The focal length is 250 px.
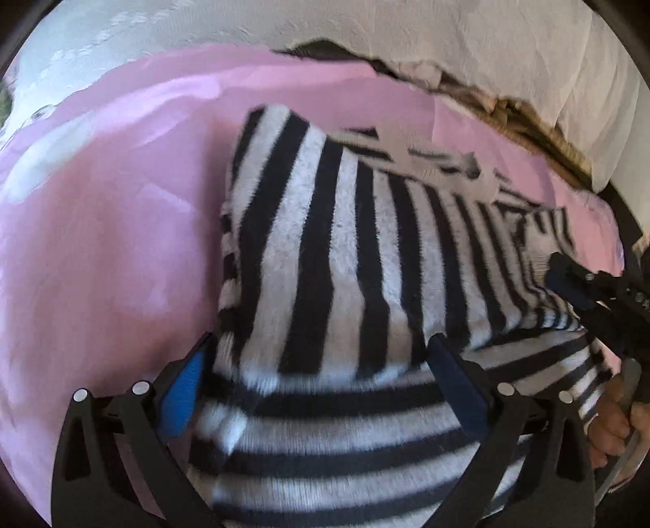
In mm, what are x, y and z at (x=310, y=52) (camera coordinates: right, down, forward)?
(-25, -428, 364)

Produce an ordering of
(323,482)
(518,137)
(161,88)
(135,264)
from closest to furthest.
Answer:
(323,482), (135,264), (161,88), (518,137)

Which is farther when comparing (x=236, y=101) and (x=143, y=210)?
(x=236, y=101)

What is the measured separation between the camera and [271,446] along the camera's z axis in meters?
0.079

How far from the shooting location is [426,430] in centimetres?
9.1

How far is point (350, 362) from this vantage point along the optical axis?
0.312 feet

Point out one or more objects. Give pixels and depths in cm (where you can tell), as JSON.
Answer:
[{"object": "black-and-white striped sweater", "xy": [345, 243], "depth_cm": 12.3}, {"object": "pink sheet", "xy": [101, 202]}]

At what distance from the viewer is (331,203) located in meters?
0.131

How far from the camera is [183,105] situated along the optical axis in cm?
18.2

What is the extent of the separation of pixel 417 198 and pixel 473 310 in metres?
0.082

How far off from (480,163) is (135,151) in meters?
0.355

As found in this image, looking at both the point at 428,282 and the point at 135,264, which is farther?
the point at 428,282

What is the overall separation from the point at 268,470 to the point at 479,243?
7.26 inches

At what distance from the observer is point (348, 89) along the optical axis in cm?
27.4

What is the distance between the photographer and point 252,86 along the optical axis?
0.229 meters

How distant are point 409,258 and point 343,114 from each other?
19.4cm

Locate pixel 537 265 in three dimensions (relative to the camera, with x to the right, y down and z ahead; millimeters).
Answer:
(190, -2, 161)

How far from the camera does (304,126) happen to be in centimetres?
14.3
